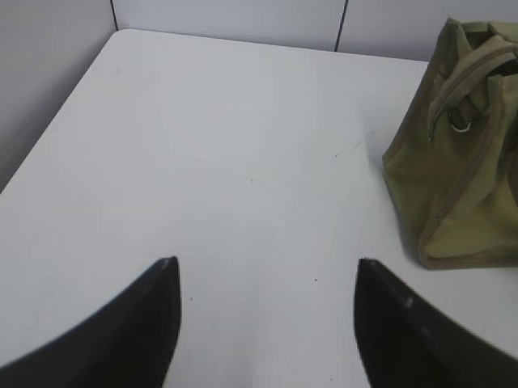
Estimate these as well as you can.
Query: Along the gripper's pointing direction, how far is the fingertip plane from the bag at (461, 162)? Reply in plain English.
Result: 26.4 cm.
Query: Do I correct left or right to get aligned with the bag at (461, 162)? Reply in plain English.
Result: For the bag at (461, 162), it's right.
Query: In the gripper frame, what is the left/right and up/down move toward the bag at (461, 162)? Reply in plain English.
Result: Go 18.7 cm right and 4.2 cm down.
